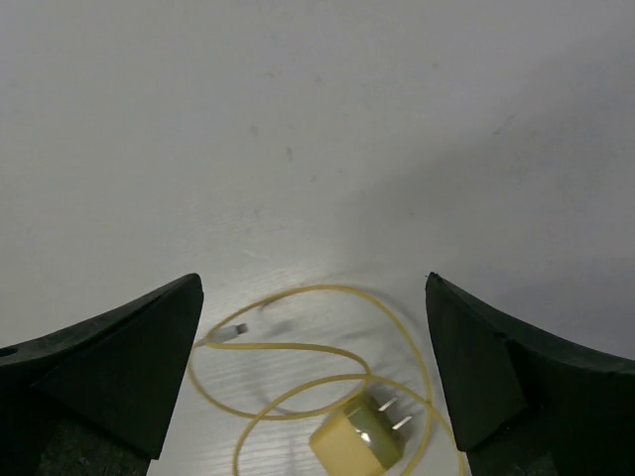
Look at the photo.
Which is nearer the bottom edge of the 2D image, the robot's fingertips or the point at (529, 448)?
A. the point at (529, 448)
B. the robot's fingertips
A. the point at (529, 448)

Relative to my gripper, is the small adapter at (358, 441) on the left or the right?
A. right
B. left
A. right

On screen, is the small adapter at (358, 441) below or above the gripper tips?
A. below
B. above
A. below

